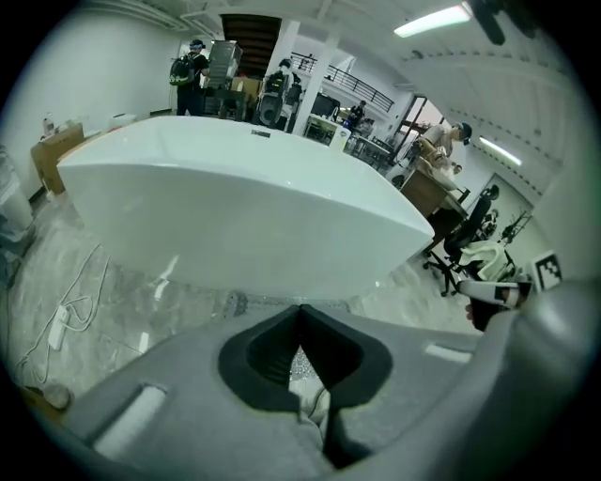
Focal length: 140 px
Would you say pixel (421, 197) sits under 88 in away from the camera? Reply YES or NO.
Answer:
YES
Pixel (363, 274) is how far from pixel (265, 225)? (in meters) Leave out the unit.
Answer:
0.451
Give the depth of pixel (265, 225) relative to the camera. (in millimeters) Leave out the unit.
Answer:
325
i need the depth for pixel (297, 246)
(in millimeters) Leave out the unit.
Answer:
388
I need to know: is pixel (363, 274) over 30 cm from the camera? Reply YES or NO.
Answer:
YES
